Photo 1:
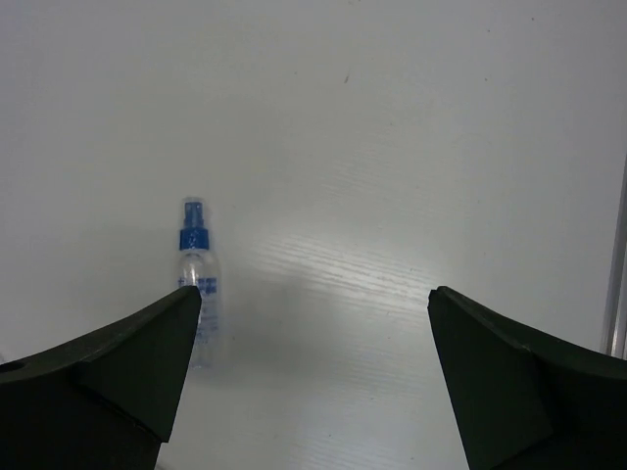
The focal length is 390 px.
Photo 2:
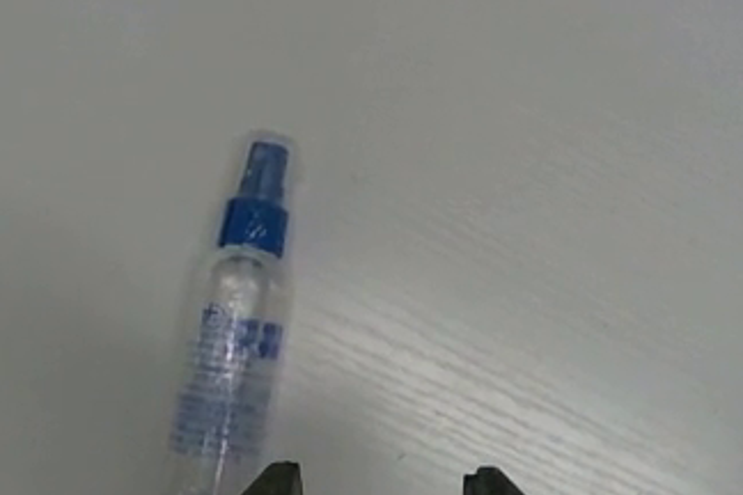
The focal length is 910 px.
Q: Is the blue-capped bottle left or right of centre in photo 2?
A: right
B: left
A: B: left
